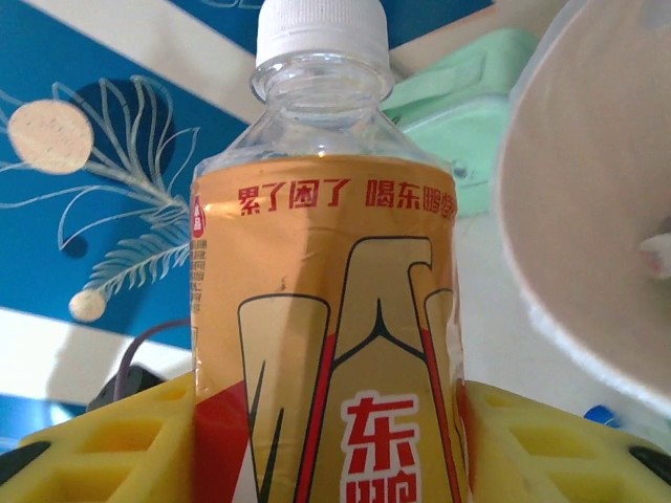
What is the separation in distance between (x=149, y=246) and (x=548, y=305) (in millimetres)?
627

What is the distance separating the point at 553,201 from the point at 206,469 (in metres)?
0.258

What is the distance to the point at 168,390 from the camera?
0.082 m

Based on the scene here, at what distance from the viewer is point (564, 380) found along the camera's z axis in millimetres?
454

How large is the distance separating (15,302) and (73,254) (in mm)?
103

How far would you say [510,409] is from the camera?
76 mm

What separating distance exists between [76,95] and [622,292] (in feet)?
2.294

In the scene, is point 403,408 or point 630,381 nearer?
point 403,408

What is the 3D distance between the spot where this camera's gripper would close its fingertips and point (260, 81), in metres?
0.076

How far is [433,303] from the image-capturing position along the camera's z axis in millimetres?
73

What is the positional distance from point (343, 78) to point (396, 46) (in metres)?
0.780

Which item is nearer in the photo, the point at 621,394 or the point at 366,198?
the point at 366,198

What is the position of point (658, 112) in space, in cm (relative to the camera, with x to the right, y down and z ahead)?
(21.9, -9.3, 27.4)

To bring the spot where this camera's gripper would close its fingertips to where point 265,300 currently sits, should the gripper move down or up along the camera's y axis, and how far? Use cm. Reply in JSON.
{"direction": "up", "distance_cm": 2.6}

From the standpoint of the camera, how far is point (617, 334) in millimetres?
231

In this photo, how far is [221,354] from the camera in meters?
0.070

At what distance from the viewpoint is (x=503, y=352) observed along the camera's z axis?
1.721 ft

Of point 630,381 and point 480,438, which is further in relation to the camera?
point 630,381

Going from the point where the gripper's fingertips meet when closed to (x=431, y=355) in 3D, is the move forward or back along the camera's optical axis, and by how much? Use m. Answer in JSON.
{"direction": "back", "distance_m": 0.023}

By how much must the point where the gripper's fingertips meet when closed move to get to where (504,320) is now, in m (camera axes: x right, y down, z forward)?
(0.224, 0.056, 0.445)

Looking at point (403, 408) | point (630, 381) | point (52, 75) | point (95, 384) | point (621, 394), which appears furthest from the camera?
point (95, 384)

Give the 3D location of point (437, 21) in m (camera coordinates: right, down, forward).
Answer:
(0.169, -0.374, 0.663)

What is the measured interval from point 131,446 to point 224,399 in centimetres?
2.1

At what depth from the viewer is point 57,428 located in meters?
0.068

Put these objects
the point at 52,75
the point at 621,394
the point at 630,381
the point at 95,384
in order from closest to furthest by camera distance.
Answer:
the point at 630,381, the point at 621,394, the point at 52,75, the point at 95,384

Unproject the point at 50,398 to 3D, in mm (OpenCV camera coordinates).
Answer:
(-443, 231, 640)

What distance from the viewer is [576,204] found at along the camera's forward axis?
27.4 cm
